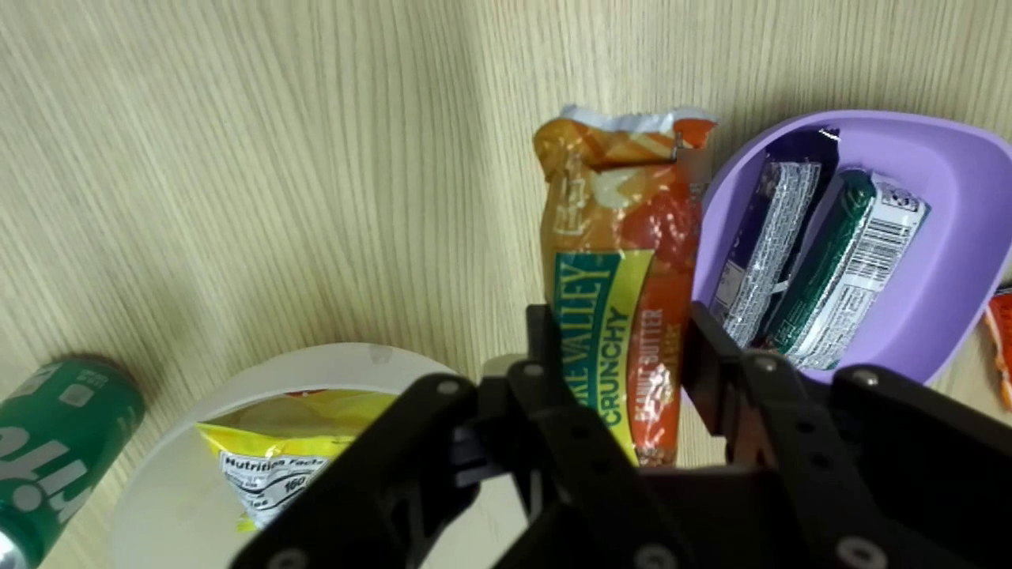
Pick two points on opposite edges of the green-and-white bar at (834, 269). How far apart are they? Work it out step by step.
Real size ≈ 4.2 cm
Edge pixels: (806, 255), (879, 292)
Size in pixels = √((879 − 806)² + (292 − 255)²) = 82 px
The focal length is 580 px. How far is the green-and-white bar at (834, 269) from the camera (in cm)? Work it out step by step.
Distance = focal length × real size / size in pixels = 580 × 4.2 / 82 = 29.7 cm
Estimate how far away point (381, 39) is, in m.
0.256
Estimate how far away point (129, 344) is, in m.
0.306
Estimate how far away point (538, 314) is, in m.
0.154
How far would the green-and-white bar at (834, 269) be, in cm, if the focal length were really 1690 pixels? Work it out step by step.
Distance = focal length × real size / size in pixels = 1690 × 4.2 / 82 = 86.6 cm
